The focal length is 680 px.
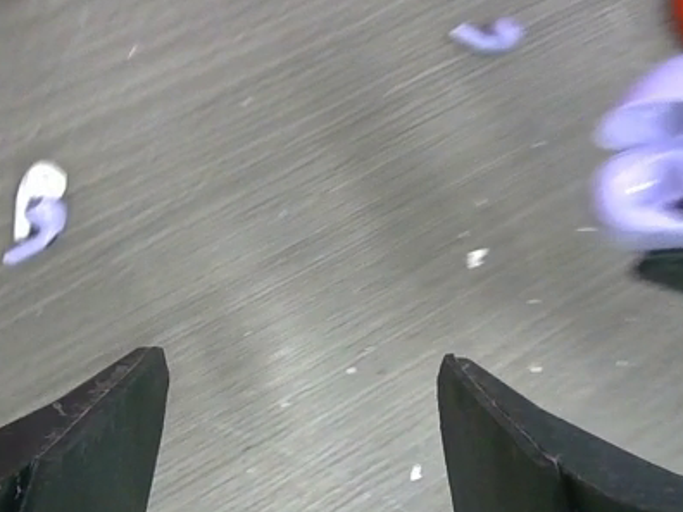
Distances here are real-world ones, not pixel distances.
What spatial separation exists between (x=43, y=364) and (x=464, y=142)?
219 millimetres

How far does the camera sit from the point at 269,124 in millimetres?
310

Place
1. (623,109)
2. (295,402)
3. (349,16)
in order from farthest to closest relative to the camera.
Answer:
(349,16) > (295,402) > (623,109)

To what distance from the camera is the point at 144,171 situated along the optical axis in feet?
0.960

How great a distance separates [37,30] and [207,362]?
0.525 ft

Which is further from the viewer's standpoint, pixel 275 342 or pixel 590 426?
pixel 590 426

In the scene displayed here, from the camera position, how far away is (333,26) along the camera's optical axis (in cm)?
32.3

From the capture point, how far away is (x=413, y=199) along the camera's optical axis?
0.326 metres

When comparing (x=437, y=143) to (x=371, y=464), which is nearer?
(x=371, y=464)

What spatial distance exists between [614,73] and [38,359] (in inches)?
12.42

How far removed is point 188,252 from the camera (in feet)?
0.966

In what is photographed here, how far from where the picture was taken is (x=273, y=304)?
0.303 metres

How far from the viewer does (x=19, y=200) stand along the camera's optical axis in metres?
0.272

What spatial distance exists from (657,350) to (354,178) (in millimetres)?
184

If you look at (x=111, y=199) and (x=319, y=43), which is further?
(x=319, y=43)

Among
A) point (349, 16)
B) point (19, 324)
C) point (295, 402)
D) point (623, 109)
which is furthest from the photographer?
point (349, 16)

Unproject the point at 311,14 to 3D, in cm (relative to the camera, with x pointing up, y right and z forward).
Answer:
(11.2, -1.4, 32.1)

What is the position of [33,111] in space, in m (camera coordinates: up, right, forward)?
(0.061, -0.130, 0.282)

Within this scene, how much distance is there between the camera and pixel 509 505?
10.0cm

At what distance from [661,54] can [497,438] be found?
0.335m

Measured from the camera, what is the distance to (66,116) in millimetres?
286

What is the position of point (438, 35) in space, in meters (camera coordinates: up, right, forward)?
(0.107, 0.047, 0.338)

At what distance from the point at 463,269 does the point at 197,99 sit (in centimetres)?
14.7
